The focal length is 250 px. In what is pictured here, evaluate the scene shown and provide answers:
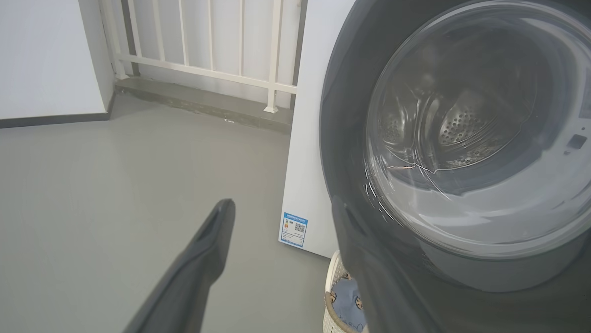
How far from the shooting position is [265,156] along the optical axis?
115.2 cm

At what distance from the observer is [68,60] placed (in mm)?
1043

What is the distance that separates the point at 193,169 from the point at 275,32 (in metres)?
0.71

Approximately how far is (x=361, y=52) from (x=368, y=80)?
5.4 centimetres

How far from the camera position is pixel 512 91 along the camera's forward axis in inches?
15.76

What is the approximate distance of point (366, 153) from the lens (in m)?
0.50

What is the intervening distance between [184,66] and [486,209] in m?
1.46

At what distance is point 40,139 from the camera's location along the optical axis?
3.407ft

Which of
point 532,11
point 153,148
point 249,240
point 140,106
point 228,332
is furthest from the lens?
point 140,106

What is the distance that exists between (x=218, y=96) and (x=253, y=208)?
87.5 cm

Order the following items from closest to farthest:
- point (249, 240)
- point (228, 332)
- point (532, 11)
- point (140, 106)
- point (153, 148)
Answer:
1. point (532, 11)
2. point (228, 332)
3. point (249, 240)
4. point (153, 148)
5. point (140, 106)

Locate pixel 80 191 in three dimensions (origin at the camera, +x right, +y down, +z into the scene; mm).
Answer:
(-724, 84, 797)

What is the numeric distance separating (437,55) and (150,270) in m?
0.75

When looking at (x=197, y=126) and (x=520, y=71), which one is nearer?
(x=520, y=71)

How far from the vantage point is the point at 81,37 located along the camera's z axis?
101.8 centimetres

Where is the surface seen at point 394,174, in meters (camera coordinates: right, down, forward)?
(0.205, 0.016, 0.521)

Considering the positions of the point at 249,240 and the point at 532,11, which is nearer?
the point at 532,11

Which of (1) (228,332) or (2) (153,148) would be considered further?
(2) (153,148)

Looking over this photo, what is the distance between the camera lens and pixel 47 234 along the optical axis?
2.066ft

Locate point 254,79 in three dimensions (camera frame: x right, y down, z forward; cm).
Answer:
(-21.9, -45.4, 128.0)

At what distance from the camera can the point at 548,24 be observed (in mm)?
331

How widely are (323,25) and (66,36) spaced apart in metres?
1.25

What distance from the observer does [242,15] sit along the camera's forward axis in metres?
1.12
